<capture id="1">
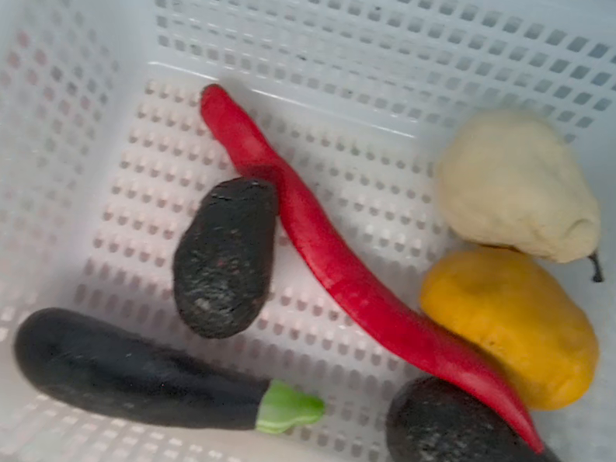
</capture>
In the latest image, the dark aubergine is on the left.
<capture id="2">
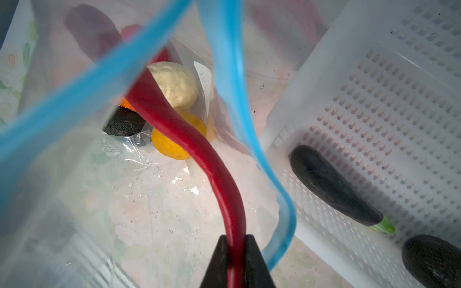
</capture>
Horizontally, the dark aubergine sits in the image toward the right.
